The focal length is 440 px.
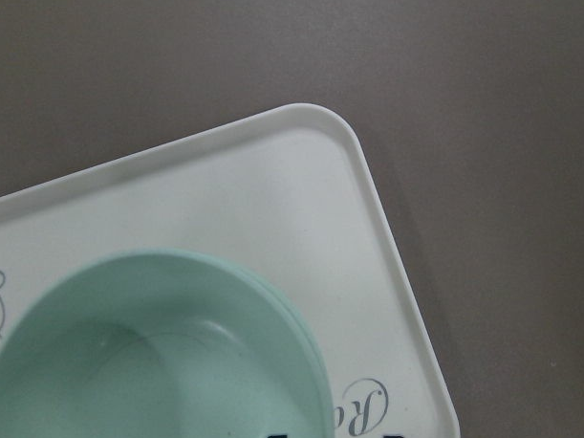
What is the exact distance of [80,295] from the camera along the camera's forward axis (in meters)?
0.188

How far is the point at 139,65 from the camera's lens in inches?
10.71

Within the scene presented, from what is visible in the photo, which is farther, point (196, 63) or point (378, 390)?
point (196, 63)

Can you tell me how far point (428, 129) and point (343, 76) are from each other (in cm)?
6.0

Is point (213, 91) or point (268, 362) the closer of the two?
point (268, 362)

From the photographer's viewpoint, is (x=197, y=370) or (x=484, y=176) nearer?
(x=197, y=370)

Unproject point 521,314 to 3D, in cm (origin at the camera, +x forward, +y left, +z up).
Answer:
(24.4, -12.7, -5.3)

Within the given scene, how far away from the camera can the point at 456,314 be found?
24.5 cm

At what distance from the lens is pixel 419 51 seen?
26.6cm

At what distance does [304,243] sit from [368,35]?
13.2 centimetres

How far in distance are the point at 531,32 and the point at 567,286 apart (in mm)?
152

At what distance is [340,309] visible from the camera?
0.247 m

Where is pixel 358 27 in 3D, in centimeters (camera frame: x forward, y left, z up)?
(26.9, -4.1, 11.7)

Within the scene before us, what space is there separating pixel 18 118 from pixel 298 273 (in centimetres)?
19.5

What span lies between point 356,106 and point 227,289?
0.132m

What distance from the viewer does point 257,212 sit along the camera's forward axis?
0.256 meters

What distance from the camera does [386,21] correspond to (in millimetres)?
269

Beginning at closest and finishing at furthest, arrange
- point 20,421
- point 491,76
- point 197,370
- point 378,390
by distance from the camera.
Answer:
1. point 20,421
2. point 197,370
3. point 378,390
4. point 491,76

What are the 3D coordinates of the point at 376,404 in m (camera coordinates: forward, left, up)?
(0.239, -0.046, -0.100)

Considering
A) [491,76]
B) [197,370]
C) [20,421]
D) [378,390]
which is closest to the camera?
[20,421]

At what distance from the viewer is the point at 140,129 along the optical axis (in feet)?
0.874

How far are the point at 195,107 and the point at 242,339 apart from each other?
0.457 ft

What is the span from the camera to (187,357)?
21.9cm
